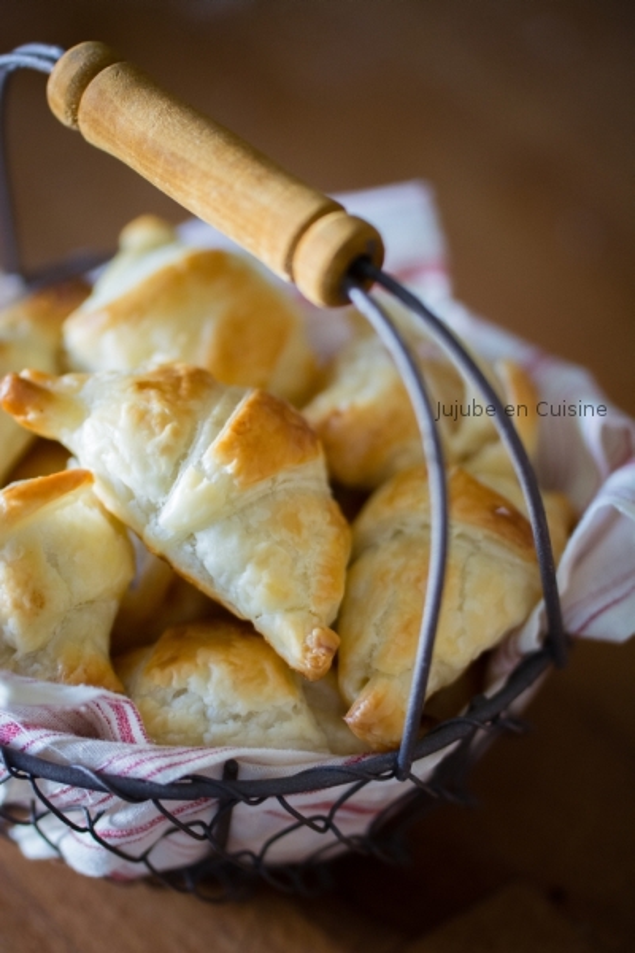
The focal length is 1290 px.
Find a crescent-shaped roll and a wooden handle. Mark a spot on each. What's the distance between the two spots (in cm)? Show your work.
Crescent-shaped roll: pixel (402, 590), depth ≈ 33.6 cm
Wooden handle: pixel (210, 170), depth ≈ 28.8 cm
Offset in the image plane ≈ 10.8 cm
Depth offset = 33.6 − 28.8 = 4.8 cm
Total distance = √(offset in the image plane² + depth offset²) = √(10.8² + 4.8²) = 11.8 cm
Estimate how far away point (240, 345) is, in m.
0.38
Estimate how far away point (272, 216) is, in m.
0.28
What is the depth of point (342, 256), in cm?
27.6
